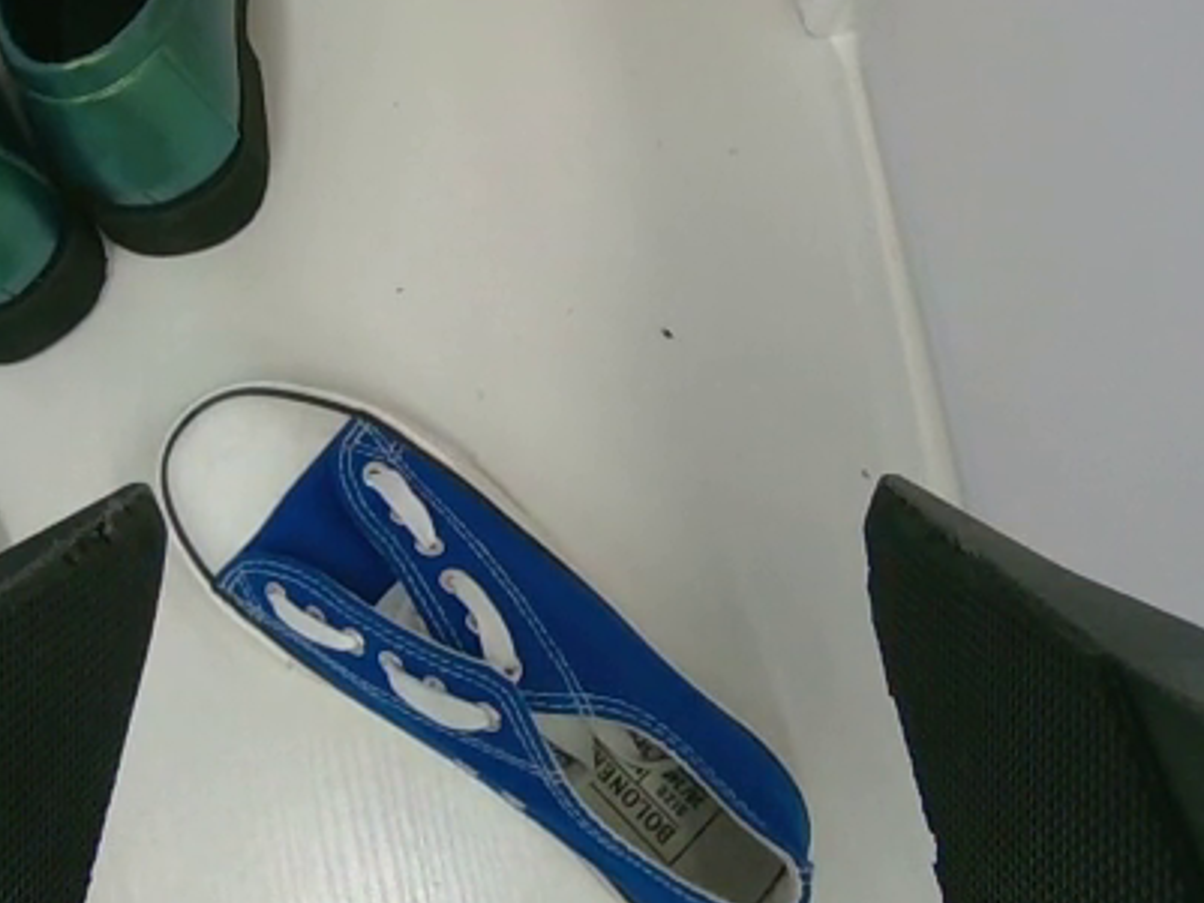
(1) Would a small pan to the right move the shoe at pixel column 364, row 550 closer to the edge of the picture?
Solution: yes
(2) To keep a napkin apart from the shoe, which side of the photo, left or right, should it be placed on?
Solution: right
